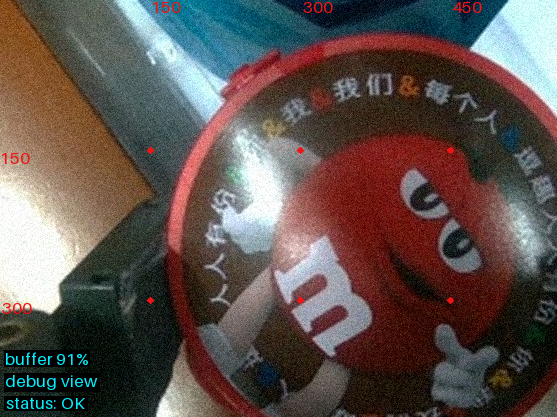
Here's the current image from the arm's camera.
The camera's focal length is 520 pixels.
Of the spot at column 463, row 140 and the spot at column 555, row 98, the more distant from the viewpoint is the spot at column 555, row 98.
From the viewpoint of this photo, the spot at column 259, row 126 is 7.7 cm away.
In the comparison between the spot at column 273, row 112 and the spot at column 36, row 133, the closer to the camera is the spot at column 273, row 112.
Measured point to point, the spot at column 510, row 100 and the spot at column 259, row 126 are 3.7 cm apart.
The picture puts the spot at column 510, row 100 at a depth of 7.4 cm.
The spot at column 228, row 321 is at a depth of 8.1 cm.
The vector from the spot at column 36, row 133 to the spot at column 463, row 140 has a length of 9.4 cm.
